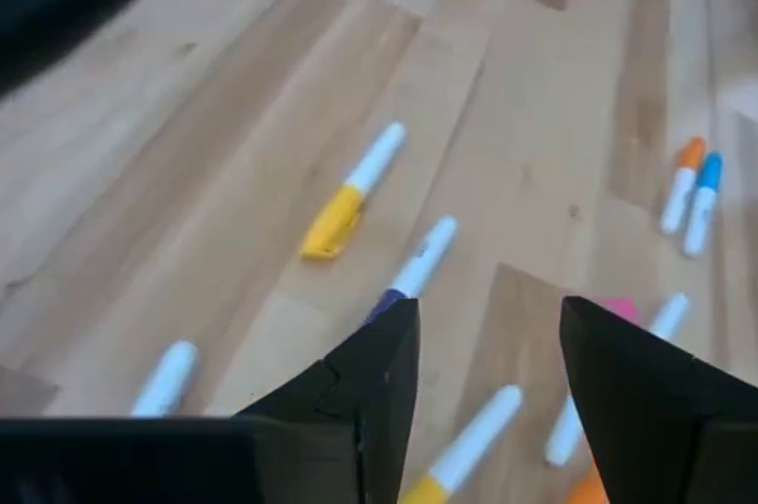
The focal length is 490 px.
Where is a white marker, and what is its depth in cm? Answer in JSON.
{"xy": [166, 385], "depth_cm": 16.1}
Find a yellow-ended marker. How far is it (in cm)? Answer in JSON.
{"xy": [337, 219], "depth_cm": 21.0}
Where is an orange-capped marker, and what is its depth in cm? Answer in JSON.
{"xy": [693, 151], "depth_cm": 31.7}
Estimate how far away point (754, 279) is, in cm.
28.7
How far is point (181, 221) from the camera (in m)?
0.20
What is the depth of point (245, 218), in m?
0.21
